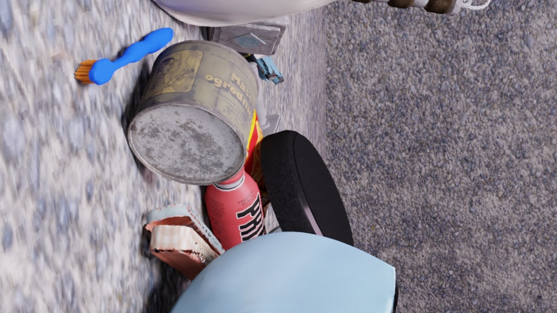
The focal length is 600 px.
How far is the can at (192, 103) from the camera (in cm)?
47.0
